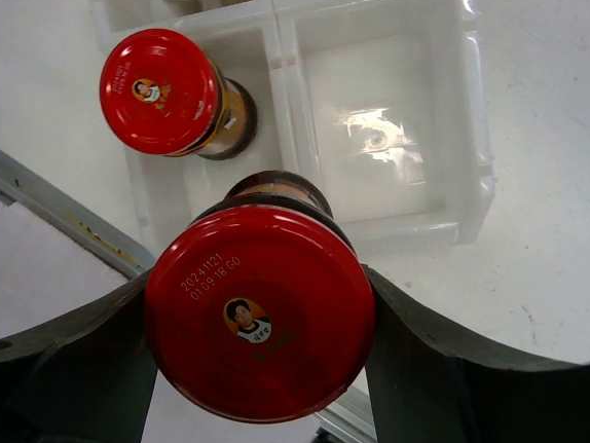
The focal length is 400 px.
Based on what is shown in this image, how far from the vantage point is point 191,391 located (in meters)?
0.115

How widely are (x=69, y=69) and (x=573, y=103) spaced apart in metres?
0.423

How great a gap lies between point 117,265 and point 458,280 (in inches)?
12.21

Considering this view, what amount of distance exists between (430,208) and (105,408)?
0.298m

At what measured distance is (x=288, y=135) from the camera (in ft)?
0.872

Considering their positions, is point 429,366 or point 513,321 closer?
point 429,366

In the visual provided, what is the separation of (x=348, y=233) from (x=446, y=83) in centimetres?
12.7

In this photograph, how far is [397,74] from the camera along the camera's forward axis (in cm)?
32.8

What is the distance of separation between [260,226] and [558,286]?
13.01 inches

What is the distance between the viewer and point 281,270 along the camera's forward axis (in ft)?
0.355

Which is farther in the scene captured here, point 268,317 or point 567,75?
point 567,75

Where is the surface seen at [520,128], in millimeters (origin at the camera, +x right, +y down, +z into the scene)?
(180, -74, 326)

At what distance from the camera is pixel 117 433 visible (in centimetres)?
9.6

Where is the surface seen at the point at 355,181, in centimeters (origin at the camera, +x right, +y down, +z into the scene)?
(5.0, -3.4, 34.2)

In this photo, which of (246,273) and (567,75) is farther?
(567,75)

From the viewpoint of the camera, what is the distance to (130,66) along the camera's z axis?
0.209 m

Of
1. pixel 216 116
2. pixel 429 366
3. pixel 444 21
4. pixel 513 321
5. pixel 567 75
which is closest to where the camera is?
pixel 429 366

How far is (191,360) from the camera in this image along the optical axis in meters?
0.113

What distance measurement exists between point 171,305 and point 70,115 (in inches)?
12.82

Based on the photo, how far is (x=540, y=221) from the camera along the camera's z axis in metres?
0.333

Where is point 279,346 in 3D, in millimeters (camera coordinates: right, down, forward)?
(-5, 35, 113)

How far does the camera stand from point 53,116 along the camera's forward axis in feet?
1.187

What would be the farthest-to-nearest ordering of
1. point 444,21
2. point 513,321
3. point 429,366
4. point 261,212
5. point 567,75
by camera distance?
point 513,321, point 567,75, point 444,21, point 261,212, point 429,366
